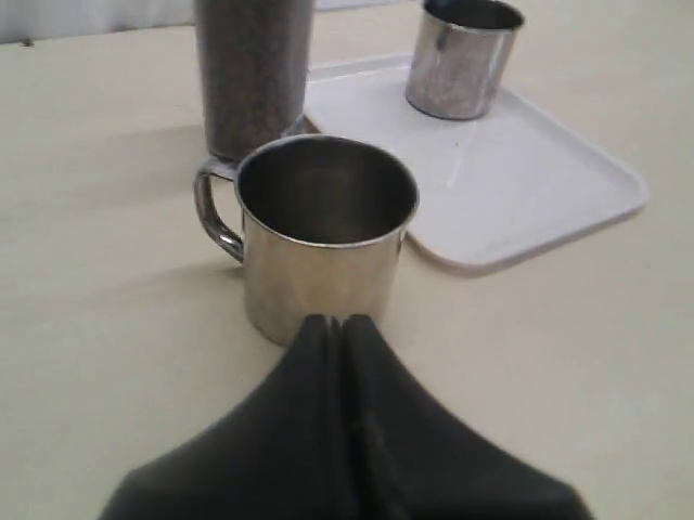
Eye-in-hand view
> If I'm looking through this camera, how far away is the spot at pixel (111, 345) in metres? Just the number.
0.255
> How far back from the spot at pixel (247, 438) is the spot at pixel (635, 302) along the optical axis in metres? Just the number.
0.240
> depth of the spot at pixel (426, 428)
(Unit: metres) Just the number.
0.072
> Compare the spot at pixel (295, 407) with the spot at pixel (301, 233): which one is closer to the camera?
spot at pixel (295, 407)
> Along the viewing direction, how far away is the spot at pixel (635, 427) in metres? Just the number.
0.249
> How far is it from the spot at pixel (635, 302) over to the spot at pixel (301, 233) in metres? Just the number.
0.195
